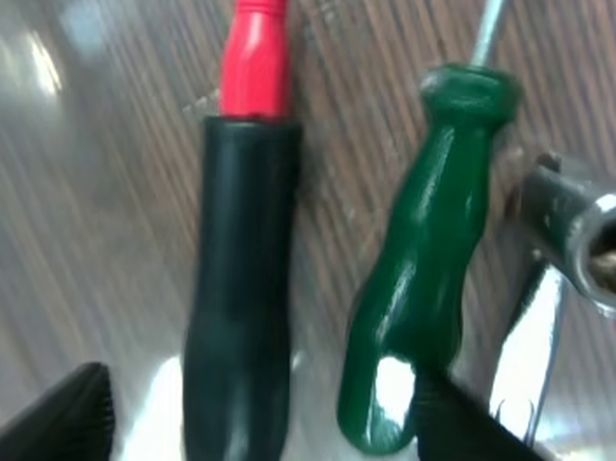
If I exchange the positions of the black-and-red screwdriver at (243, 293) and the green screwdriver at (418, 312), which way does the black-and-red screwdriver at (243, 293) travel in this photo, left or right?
right
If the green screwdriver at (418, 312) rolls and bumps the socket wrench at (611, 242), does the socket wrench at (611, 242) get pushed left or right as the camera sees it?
right
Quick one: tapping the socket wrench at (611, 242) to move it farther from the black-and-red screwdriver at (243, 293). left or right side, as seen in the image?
left
